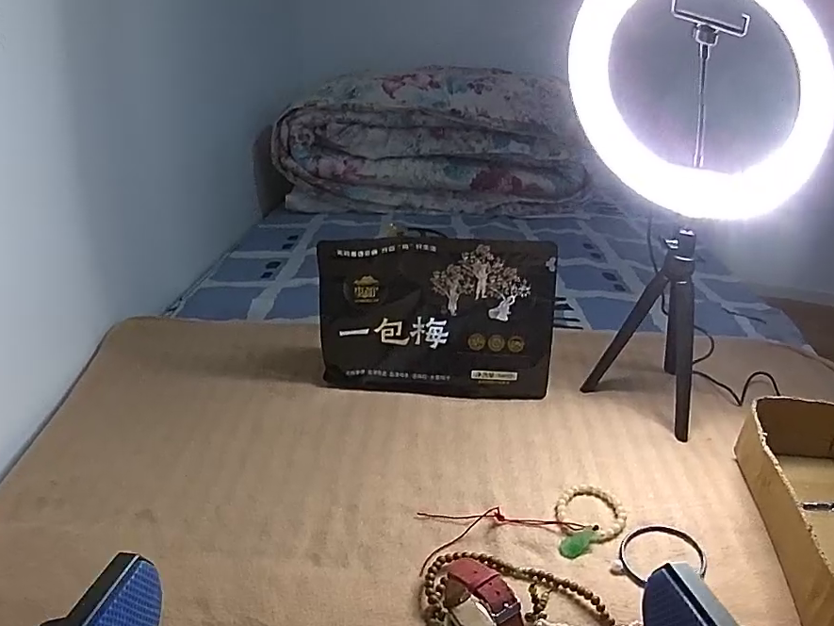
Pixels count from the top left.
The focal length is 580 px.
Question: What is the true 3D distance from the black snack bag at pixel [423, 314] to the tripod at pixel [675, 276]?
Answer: 10.2 in

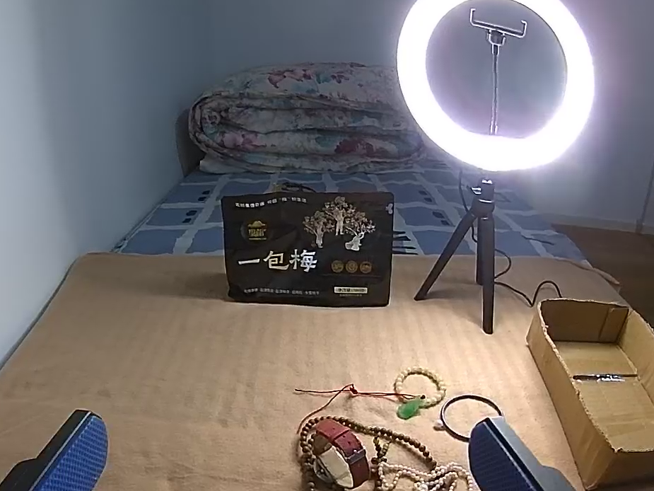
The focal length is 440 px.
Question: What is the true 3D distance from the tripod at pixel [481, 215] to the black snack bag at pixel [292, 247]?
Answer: 10.6 in

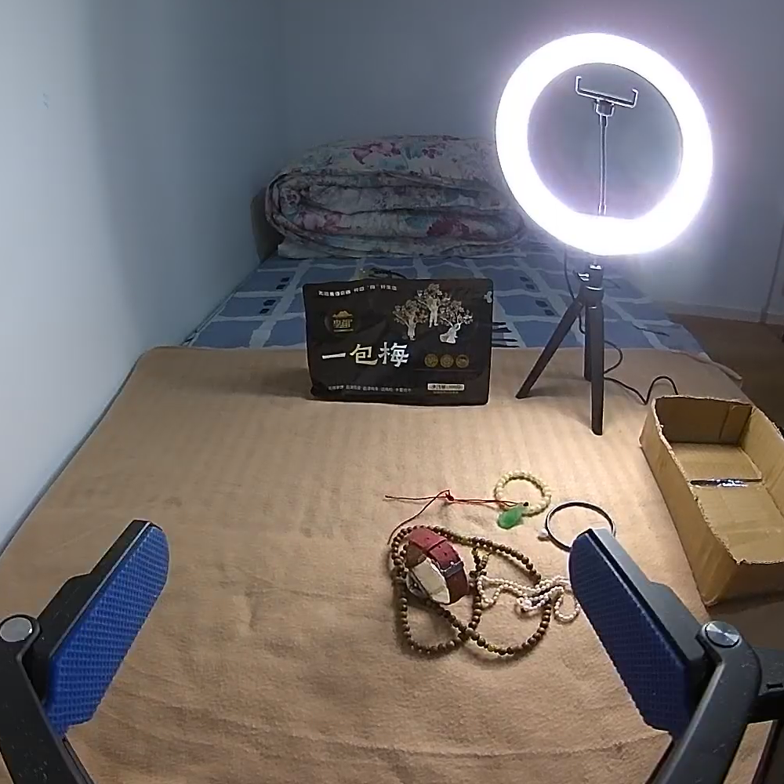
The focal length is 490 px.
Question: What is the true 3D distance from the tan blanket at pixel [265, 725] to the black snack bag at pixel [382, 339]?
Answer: 18.3 in

